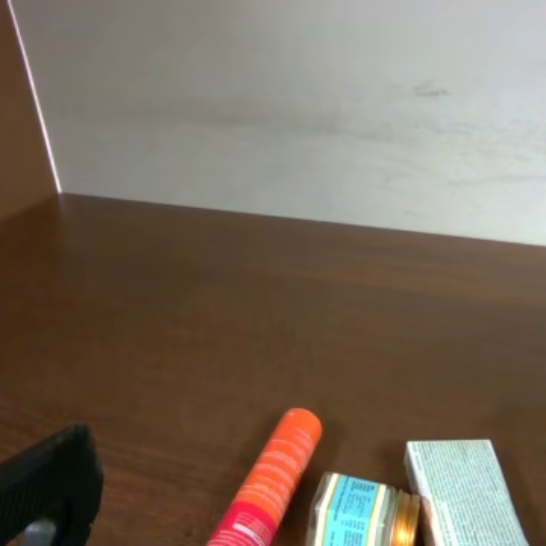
Input: Viewing this photo the right way up, on which side of the jar at (363, 513) does the orange tube at (255, 514) appear: left or right?
Output: left
Input: Which way, right or left, should the view swing so the shot moves off the orange tube at (255, 514) and onto the jar at (363, 513)?
Output: right
